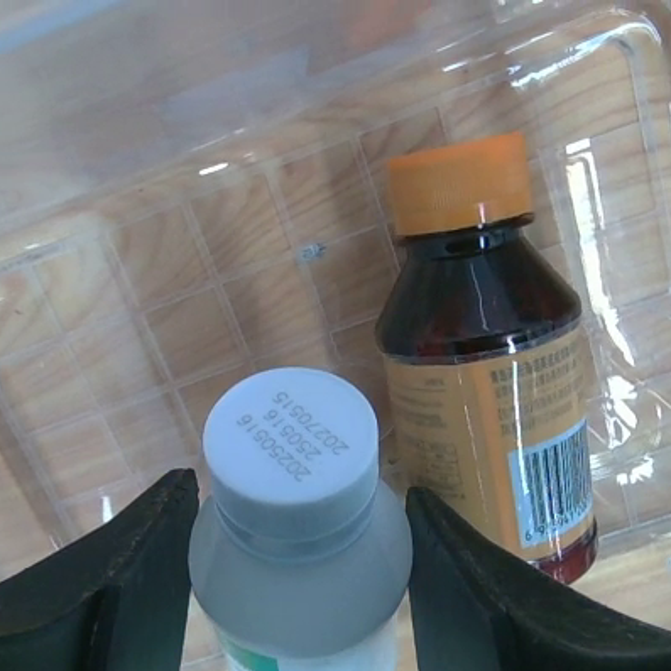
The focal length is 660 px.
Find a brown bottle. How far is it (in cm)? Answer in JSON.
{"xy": [482, 342], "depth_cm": 12.9}
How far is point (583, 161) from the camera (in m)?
0.161
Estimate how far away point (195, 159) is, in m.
0.160
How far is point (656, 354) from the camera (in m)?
0.177
